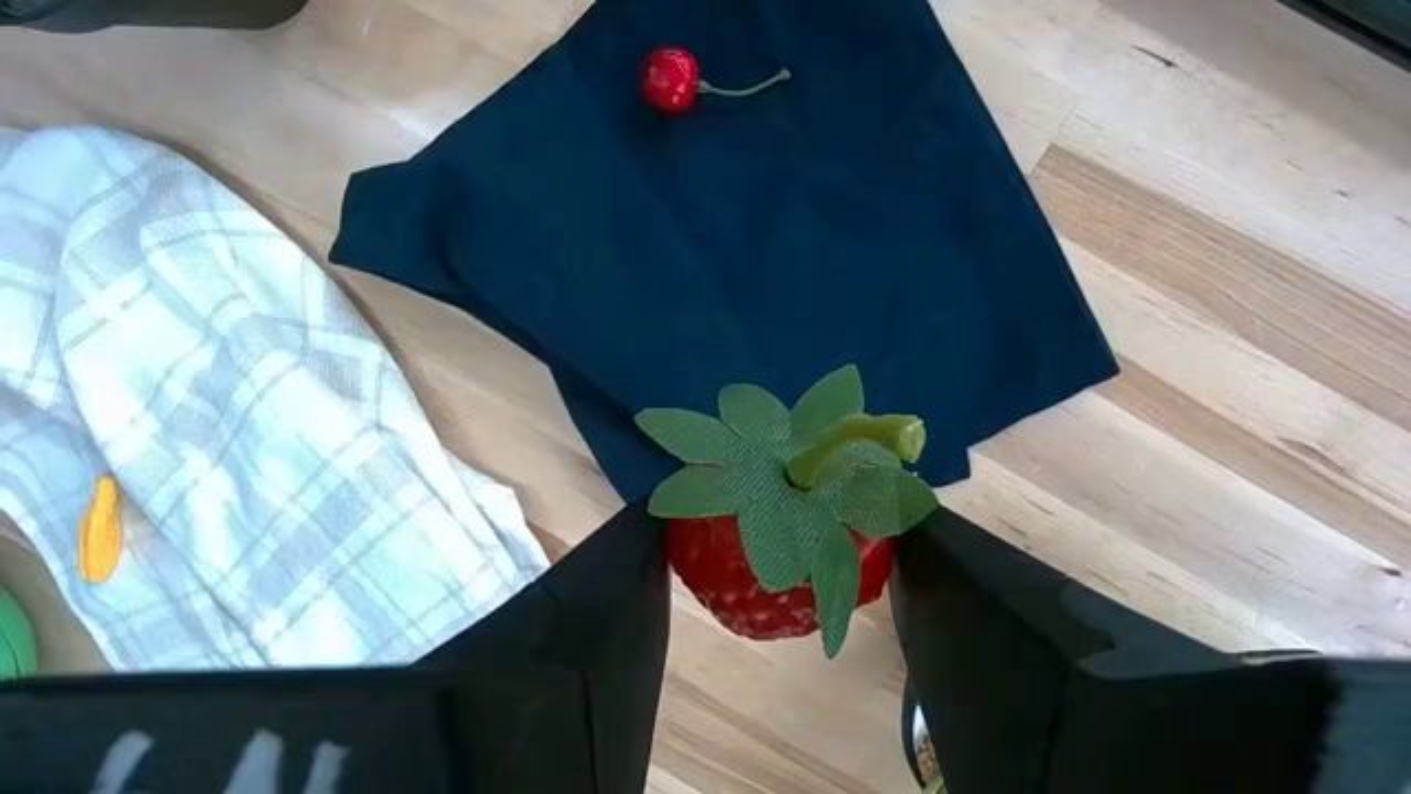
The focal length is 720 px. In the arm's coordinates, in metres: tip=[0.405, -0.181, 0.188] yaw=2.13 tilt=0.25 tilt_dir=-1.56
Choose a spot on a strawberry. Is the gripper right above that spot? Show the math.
Strawberry: pixel (790, 499)
Spot straight below the gripper: (789, 517)
Gap right in the image ≈ 0.002 m
Gap up in the image ≈ 0.008 m
Image right, in the arm's axes = (cos(yaw), sin(yaw)) = (cos(2.13), sin(2.13)) = (-0.531, 0.848)
Image up, in the arm's axes = (-sin(yaw), cos(yaw)) = (-0.848, -0.531)
Move = gap right × image right + gap up × image up = 0.002 × (-0.531, 0.848) + 0.008 × (-0.848, -0.531) = (-0.008, -0.003) m
New position = tip + move = (0.405, -0.181) + (-0.008, -0.003) = (0.397, -0.184) m
Distance to move = √((-0.008)² + (-0.003)²) = 0.009 m
Lined up (within 0.02 m)? 0.009 < 0.02, so yes
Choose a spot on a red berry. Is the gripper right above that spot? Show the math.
Red berry: pixel (673, 69)
Spot straight below the gripper: (789, 517)
Gap right in the image ≈ -0.065 m
Gap up in the image ≈ 0.098 m
Image right, in the arm's axes = (cos(yaw), sin(yaw)) = (cos(2.13), sin(2.13)) = (-0.531, 0.848)
Image up, in the arm's axes = (-sin(yaw), cos(yaw)) = (-0.848, -0.531)
Move = gap right × image right + gap up × image up = -0.065 × (-0.531, 0.848) + 0.098 × (-0.848, -0.531) = (-0.049, -0.107) m
New position = tip + move = (0.405, -0.181) + (-0.049, -0.107) = (0.356, -0.288) m
Distance to move = √((-0.049)² + (-0.107)²) = 0.118 m
Lined up (within 0.02 m)? 0.118 ≥ 0.02, so no
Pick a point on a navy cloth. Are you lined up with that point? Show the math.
Navy cloth: pixel (781, 234)
Spot straight below the gripper: (789, 517)
Gap right in the image ≈ -0.027 m
Gap up in the image ≈ 0.040 m
Image right, in the arm's axes = (cos(yaw), sin(yaw)) = (cos(2.13), sin(2.13)) = (-0.531, 0.848)
Image up, in the arm's axes = (-sin(yaw), cos(yaw)) = (-0.848, -0.531)
Move = gap right × image right + gap up × image up = -0.027 × (-0.531, 0.848) + 0.040 × (-0.848, -0.531) = (-0.020, -0.044) m
New position = tip + move = (0.405, -0.181) + (-0.020, -0.044) = (0.385, -0.225) m
Distance to move = √((-0.020)² + (-0.044)²) = 0.048 m
Lined up (within 0.02 m)? 0.048 ≥ 0.02, so no
